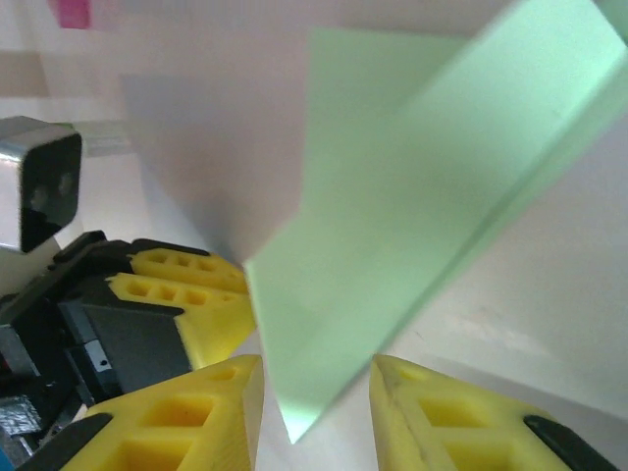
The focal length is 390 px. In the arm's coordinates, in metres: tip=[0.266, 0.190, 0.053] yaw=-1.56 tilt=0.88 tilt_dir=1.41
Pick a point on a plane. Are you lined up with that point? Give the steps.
Plane: at (392, 245)
Where the gripper would land, going straight down: (422, 316)
Error right in the image ~ -0.013 m
Error up in the image ~ 0.020 m
Image right, in the arm's axes = (cos(yaw), sin(yaw)) = (cos(-1.56), sin(-1.56)) = (0.011, -1.000)
Image up, in the arm's axes = (-sin(yaw), cos(yaw)) = (1.000, 0.011)
Move = error right * image right + error up * image up = -0.013 * (0.011, -1.000) + 0.020 * (1.000, 0.011) = (0.020, 0.013) m
Goal = tip + move = (0.266, 0.190) + (0.020, 0.013) = (0.286, 0.203) m
Distance to move = sqrt(0.020**2 + 0.013**2) = 0.024 m
Lined up (within 0.02 m)? 0.024 >= 0.02, so no
